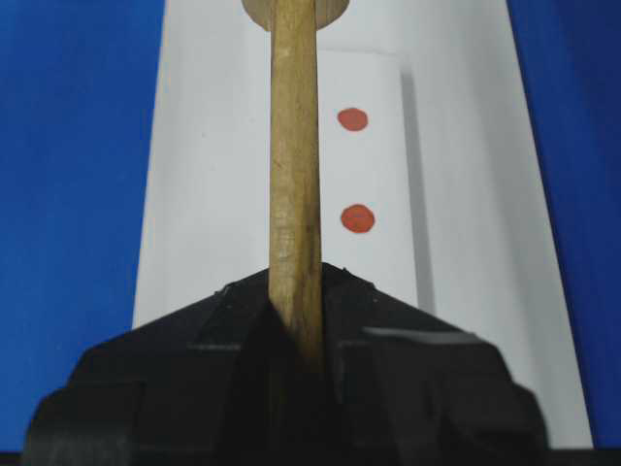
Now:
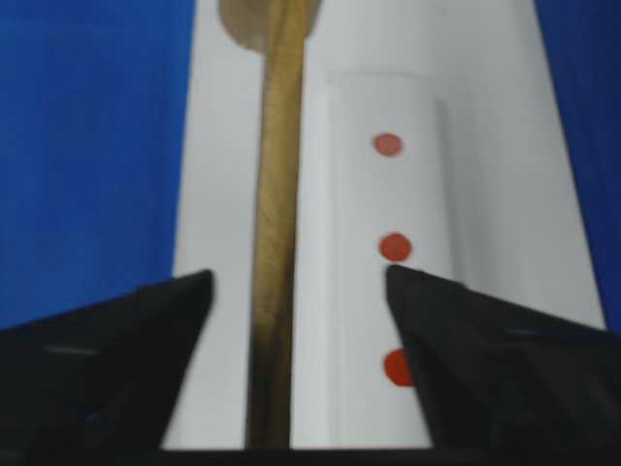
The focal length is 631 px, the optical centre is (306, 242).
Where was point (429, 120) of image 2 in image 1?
[395, 98]
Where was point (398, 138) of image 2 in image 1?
[364, 114]
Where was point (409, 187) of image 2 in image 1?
[373, 161]
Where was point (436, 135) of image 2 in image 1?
[401, 112]
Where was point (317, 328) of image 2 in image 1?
hidden
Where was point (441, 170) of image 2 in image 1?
[404, 145]
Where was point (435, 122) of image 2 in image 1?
[401, 100]
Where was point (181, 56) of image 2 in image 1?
[157, 32]
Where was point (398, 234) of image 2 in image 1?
[360, 205]
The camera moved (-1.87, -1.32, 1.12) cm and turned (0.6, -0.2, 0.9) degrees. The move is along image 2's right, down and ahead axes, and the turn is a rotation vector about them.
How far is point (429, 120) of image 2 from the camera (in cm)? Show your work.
In image 1: (395, 98)
Lens distortion: small
With the camera's turn undone = (395, 98) rotated by (-0.6, 0.2, -0.9) degrees = (395, 103)
Disparity in x = 395 - 429 = -34 px
Pixels from centre = 395 - 306 = 89 px
Depth = (focal length · move right - pixels from centre · move ahead) / disparity = (631 · (-1.87) - 89 · 1.12) / (-34) = (-1179.97 - 99.68) / (-34) = -1279.65 / (-34) = 37.6 cm
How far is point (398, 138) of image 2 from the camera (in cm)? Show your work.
In image 1: (364, 114)
Lens distortion: small
With the camera's turn undone = (364, 114) rotated by (-0.6, 0.2, -0.9) degrees = (364, 120)
Disparity in x = 364 - 398 = -34 px
Pixels from centre = 364 - 306 = 58 px
Depth = (focal length · move right - pixels from centre · move ahead) / disparity = (631 · (-1.87) - 58 · 1.12) / (-34) = (-1179.97 - 64.96) / (-34) = -1244.93 / (-34) = 36.6 cm
